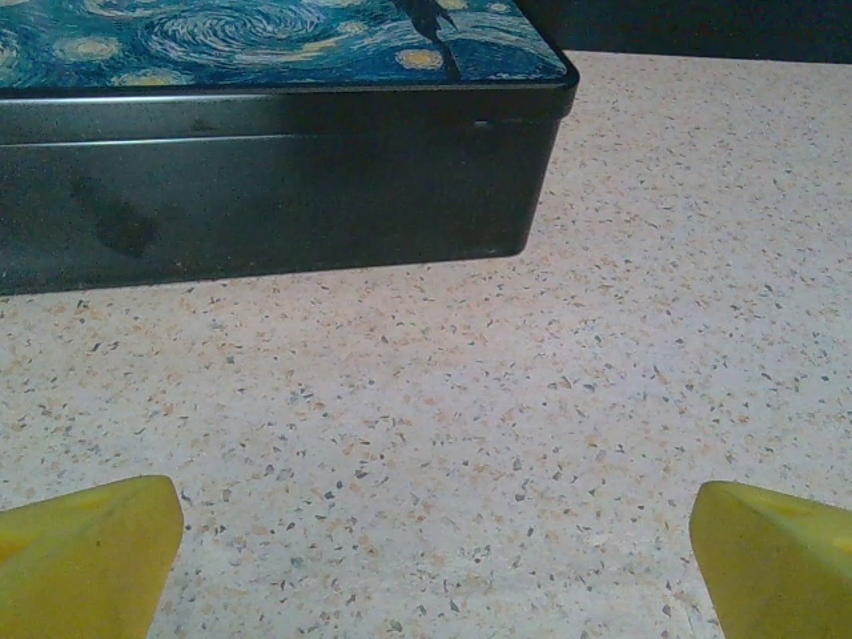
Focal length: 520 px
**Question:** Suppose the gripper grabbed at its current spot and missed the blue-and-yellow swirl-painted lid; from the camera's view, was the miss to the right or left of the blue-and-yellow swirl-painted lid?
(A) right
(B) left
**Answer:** A

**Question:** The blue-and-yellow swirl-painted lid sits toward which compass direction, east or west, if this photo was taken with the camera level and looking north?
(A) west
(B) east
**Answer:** A

